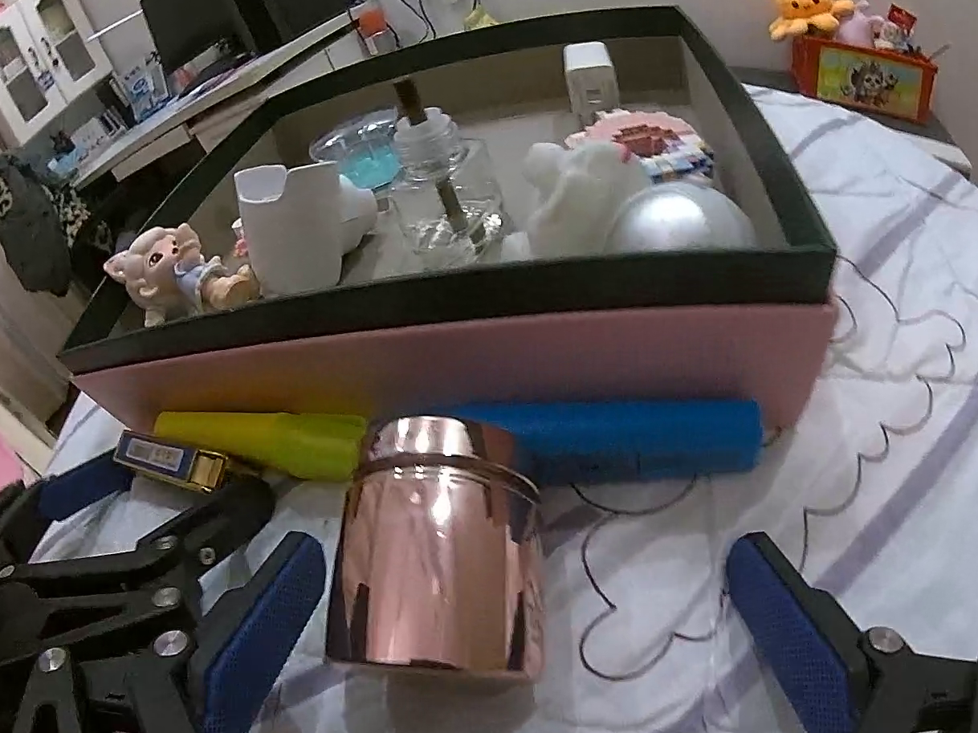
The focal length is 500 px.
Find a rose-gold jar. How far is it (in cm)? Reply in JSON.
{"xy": [437, 572], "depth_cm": 8.6}
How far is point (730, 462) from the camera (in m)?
0.11
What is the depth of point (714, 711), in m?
0.09
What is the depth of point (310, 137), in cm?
29.2
